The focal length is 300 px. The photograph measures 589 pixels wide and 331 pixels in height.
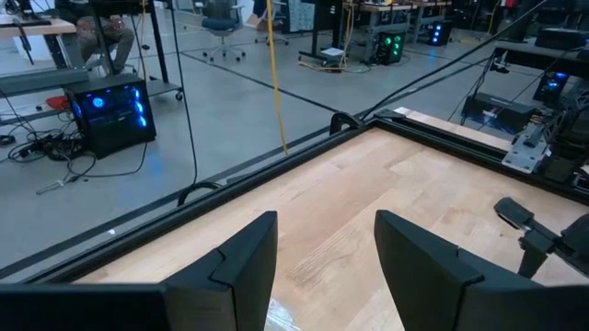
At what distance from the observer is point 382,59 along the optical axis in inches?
182.45

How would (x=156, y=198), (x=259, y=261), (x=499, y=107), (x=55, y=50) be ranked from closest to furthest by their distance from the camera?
1. (x=259, y=261)
2. (x=156, y=198)
3. (x=55, y=50)
4. (x=499, y=107)

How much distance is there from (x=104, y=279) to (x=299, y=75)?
396.4cm

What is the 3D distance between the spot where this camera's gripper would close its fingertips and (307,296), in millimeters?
265

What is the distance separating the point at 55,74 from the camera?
6.737ft

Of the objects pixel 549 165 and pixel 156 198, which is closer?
pixel 549 165

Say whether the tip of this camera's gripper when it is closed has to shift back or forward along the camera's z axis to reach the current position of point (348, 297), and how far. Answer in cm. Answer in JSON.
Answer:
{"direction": "forward", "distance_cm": 23.3}

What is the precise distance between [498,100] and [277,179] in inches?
118.17

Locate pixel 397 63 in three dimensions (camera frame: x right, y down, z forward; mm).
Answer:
(1620, -1693, 4801)

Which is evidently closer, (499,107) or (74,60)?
(74,60)

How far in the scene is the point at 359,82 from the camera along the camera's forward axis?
390.5 centimetres

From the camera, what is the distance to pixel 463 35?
5544 millimetres

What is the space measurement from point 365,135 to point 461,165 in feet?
0.69

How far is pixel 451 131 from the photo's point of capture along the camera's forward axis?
728 millimetres

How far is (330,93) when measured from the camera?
3.51 m

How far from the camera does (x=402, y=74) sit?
426.6 centimetres

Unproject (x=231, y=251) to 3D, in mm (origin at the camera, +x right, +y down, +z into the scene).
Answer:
(-16, 20, 73)

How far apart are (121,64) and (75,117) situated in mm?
769

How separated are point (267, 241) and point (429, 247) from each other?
0.04m

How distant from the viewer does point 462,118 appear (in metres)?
2.88

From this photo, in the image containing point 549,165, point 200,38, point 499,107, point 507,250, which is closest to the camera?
point 507,250

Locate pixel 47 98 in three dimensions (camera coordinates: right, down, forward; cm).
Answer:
(-188.3, -52.6, 222.4)

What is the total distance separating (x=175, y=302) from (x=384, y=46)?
199.99 inches

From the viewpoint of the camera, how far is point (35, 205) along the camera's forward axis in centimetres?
171.4

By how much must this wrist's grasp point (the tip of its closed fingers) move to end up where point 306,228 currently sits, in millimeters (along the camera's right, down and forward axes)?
(4, 68, 324)

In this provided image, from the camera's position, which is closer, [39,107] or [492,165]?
[492,165]

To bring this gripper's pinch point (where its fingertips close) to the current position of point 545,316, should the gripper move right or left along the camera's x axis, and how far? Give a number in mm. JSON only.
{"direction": "right", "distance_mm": 24}
